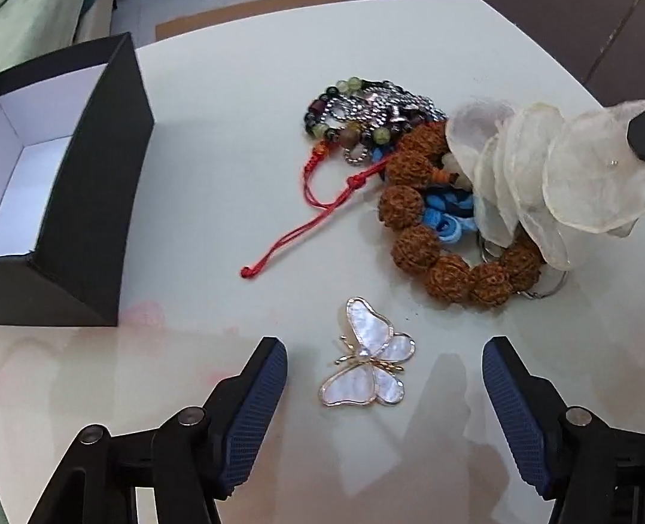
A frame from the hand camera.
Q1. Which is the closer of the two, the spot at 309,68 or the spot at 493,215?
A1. The spot at 493,215.

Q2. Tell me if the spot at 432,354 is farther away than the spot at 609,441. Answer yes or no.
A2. Yes.

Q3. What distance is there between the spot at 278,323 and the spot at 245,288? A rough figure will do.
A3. ~0.02 m.

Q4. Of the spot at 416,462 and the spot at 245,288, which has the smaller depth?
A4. The spot at 416,462.

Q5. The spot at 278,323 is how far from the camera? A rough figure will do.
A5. ~0.14 m.

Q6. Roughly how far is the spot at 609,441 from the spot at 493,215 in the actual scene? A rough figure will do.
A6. ~0.10 m.

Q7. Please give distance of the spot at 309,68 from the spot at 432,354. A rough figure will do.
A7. ~0.18 m.

